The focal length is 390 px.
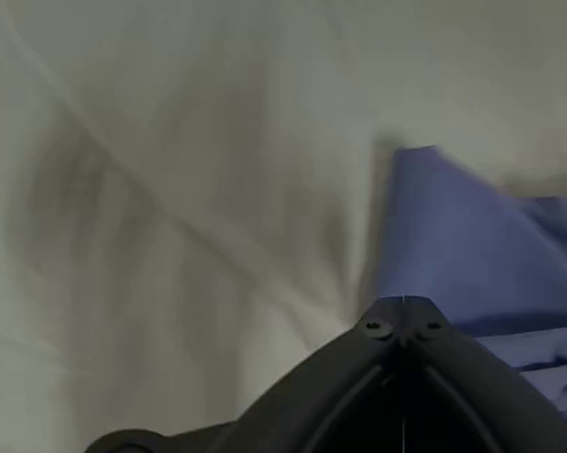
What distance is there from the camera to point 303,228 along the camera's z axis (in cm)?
17.1

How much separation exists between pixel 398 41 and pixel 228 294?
6.41 inches

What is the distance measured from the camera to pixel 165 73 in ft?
0.546

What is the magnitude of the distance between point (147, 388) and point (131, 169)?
85 millimetres

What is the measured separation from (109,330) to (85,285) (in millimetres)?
18

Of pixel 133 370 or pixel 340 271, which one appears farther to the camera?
pixel 340 271

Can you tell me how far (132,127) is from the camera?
16.0 centimetres

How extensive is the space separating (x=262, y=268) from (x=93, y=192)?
75 millimetres

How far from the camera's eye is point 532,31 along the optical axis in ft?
0.773

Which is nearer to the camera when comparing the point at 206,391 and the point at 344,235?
the point at 206,391

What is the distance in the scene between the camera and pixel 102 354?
144 millimetres

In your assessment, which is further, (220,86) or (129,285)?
(220,86)

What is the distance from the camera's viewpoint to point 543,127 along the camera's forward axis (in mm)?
220

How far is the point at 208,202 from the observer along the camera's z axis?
0.536 feet

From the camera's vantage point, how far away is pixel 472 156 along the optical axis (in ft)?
0.656

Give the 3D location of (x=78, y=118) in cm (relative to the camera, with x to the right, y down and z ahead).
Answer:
(-9.0, -3.9, 15.4)

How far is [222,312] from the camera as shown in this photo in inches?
6.21

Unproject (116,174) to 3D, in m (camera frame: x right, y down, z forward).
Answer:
(-0.069, -0.018, 0.155)

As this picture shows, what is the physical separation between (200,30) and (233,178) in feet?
0.245

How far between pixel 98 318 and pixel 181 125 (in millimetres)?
85

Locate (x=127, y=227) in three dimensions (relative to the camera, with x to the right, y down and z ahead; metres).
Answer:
(-0.062, 0.003, 0.154)
